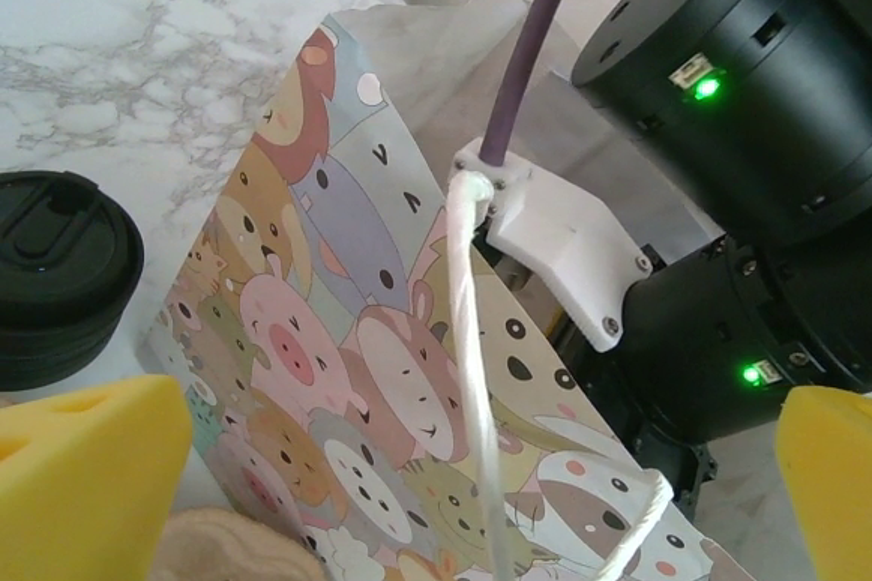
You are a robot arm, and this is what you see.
**Question:** How far must you still advance to be level with the short black cylinder at column 51, row 278, in cm?
**Answer:** Approximately 14.2 cm

**Question:** I need the distance from the fingertips to the cartoon-animal paper bag at column 359, row 352. Report lengths in cm.
**Answer:** Approximately 11.2 cm

**Question:** left or right for the short black cylinder at column 51, row 278
**Answer:** Left

